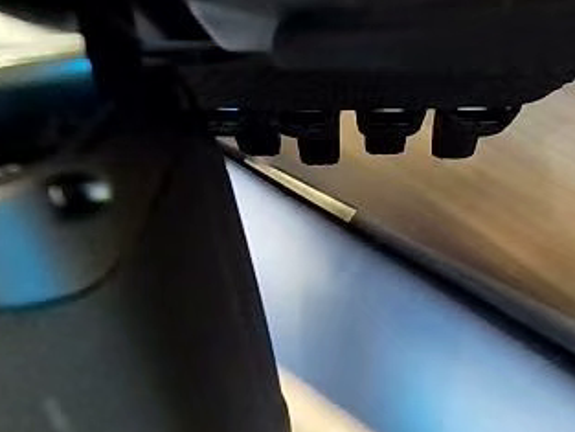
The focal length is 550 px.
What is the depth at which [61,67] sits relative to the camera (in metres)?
0.053

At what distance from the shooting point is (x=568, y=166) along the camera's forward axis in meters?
0.153

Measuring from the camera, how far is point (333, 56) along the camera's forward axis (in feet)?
0.199

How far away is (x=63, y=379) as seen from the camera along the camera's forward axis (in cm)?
5.1

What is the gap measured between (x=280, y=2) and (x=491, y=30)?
2.1cm

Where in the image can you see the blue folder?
(502, 401)

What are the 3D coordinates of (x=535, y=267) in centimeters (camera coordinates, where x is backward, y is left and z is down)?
(-18.5, -8.7, 1.8)

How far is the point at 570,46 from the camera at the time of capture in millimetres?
59

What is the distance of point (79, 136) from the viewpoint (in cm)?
5.1

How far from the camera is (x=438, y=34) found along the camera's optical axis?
5.7 centimetres

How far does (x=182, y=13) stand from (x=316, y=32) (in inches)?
0.49

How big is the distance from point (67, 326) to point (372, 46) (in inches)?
1.55

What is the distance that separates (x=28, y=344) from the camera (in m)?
0.050

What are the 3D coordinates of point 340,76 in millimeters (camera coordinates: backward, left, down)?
(-65, -6, -16)
